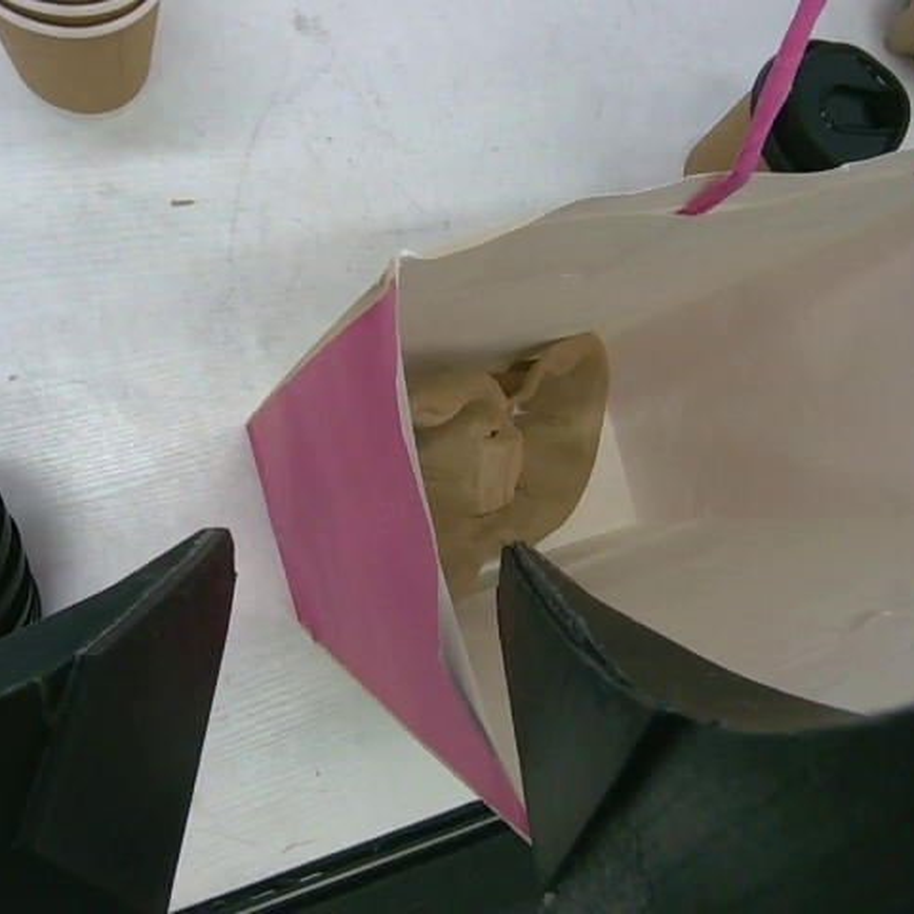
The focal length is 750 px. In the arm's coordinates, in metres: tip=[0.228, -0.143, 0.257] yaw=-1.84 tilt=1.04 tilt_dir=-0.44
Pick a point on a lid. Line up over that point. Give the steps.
Lid: at (842, 115)
Going straight down, the gripper lands at: (245, 558)
Offset right in the picture: about 0.287 m
Offset up in the picture: about 0.233 m
Picture right, in the arm's axes = (cos(yaw), sin(yaw)) = (cos(-1.84), sin(-1.84)) = (-0.266, -0.964)
Picture up, in the arm's axes = (-sin(yaw), cos(yaw)) = (0.964, -0.266)
Move = offset right * picture right + offset up * picture up = 0.287 * (-0.266, -0.964) + 0.233 * (0.964, -0.266) = (0.148, -0.339) m
Target = tip + move = (0.228, -0.143) + (0.148, -0.339) = (0.376, -0.482) m
Length of the move = sqrt(0.148^2 + (-0.339)^2) = 0.370 m
Lined up already (within 0.02 m)? 0.370 >= 0.02, so no
